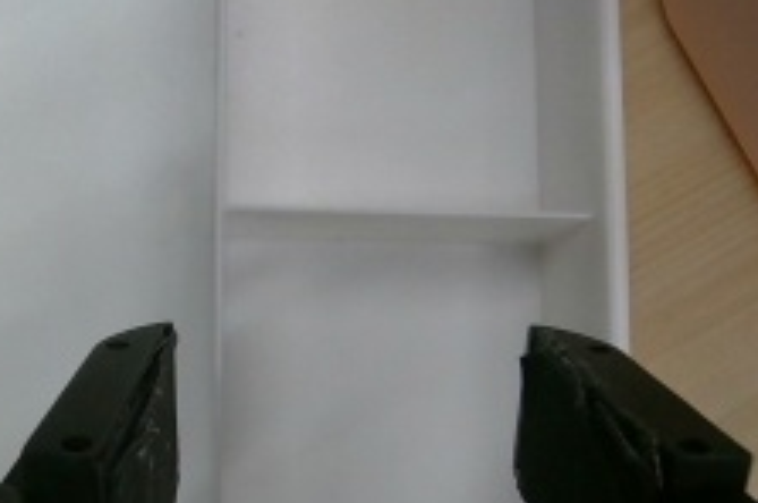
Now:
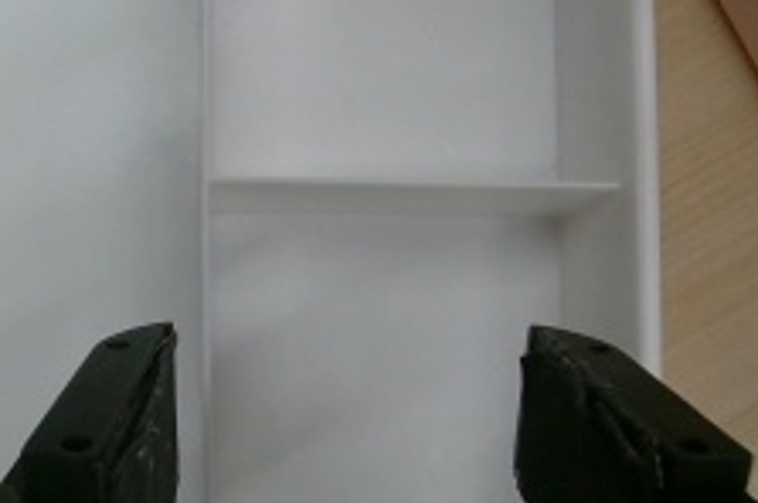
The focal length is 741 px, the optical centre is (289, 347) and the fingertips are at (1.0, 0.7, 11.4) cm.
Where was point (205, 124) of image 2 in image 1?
[220, 156]
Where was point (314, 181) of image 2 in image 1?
[318, 209]
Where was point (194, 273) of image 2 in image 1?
[207, 288]
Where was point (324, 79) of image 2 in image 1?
[327, 118]
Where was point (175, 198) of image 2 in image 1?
[190, 222]
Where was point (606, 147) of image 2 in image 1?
[581, 181]
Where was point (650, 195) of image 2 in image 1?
[620, 223]
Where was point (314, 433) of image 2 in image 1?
[317, 437]
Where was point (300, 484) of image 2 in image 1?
[303, 484]
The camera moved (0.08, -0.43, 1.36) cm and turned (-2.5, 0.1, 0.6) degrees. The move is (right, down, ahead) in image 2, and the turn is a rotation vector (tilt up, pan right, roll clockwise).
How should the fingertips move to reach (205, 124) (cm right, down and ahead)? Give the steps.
Match in image 1: (220, 156)
Lens distortion: small, but there's too little parallax to triangulate reliably
Estimated depth ≈ 14.7 cm
Right of the camera = (x − centre x) × depth / focal length = (205 − 289) × 14.7 / 741 = -1.7 cm
Down from the camera = (y − centre y) × depth / focal length = (124 − 347) × 14.7 / 741 = -4.4 cm
Offset = (right, down, depth) − fingertips = (-1.7, -4.4, 14.7) − (1.0, 0.7, 11.4) = (-2.7, -5.1, 3.3) cm
Between the fingers? no
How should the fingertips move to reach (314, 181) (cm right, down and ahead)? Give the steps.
Match in image 1: (318, 209)
Lens distortion: small
Without the rotation = (318, 209) rotated by (2.5, -0.1, -0.6) degrees = (315, 175)
Shift in y = 175 − 181 = -6 px, too small to triangulate
Estimated depth ≈ 14.1 cm
Right of the camera = (x − centre x) × depth / focal length = (314 − 289) × 14.1 / 741 = 0.5 cm
Down from the camera = (y − centre y) × depth / focal length = (181 − 347) × 14.1 / 741 = -3.2 cm
Offset = (right, down, depth) − fingertips = (0.5, -3.2, 14.1) − (1.0, 0.7, 11.4) = (-0.5, -3.9, 2.7) cm
Between the fingers? no
